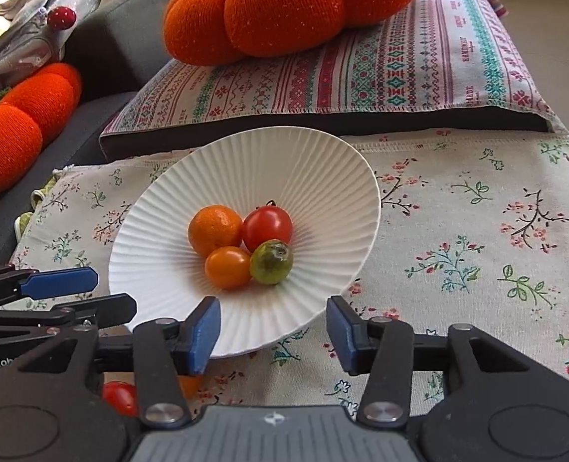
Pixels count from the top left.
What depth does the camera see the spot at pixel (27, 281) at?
approx. 202 millimeters
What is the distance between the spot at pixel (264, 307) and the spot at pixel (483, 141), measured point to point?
approx. 230 millimeters
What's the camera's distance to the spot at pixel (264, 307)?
approx. 234 millimeters
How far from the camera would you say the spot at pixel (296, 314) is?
approx. 208 millimeters
